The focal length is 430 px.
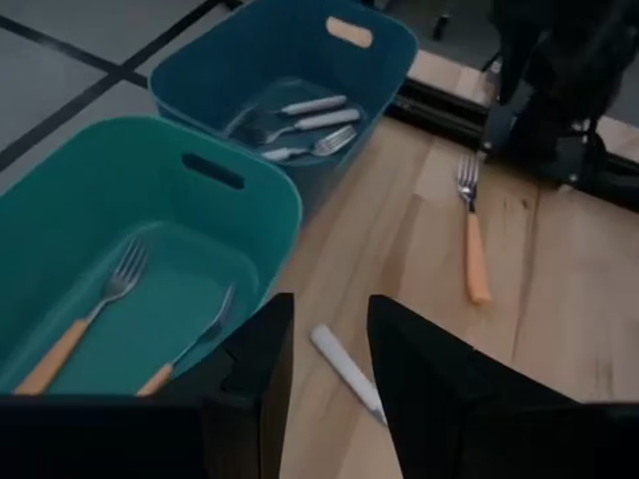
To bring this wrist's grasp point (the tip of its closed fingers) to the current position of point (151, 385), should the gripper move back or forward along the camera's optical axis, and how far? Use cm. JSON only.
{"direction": "forward", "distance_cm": 21.8}

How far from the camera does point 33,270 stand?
1.040ft

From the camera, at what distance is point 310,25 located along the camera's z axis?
0.53 m

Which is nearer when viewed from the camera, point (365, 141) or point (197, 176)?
point (197, 176)

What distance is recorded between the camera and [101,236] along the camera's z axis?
0.38 meters

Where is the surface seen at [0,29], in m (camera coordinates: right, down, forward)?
(-1.453, -0.957, 1.888)

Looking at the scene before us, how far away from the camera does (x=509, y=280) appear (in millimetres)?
453

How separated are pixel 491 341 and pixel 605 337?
121 mm

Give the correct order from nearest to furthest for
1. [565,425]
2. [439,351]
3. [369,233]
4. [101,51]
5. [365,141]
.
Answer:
[565,425] < [439,351] < [369,233] < [365,141] < [101,51]

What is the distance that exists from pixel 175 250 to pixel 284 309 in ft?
1.10

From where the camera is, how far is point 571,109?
18.91 inches

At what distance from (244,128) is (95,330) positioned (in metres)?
0.28

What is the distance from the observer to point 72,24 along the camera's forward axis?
1.99m

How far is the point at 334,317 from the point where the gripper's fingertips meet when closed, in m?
0.29

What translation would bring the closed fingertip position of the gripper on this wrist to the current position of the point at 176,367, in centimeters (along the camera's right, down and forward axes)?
(-12.1, 8.4, 23.3)

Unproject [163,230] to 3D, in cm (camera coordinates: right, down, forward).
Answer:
(-15.2, -0.8, 41.1)

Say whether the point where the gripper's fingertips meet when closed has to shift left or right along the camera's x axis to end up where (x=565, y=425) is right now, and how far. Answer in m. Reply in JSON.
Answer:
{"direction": "right", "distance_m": 0.018}

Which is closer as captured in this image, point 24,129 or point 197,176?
point 197,176

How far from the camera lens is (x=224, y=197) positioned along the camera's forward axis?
14.57 inches

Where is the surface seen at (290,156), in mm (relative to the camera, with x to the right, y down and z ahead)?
(-33, -95, 496)

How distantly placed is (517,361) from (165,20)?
2.31 meters

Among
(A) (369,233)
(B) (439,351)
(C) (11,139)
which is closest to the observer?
(B) (439,351)

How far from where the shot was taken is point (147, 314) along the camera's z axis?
1.194 ft

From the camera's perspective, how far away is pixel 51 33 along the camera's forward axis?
6.312ft

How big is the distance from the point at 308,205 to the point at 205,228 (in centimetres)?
9.9

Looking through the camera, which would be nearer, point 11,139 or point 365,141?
point 365,141

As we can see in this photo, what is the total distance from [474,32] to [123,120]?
2556mm
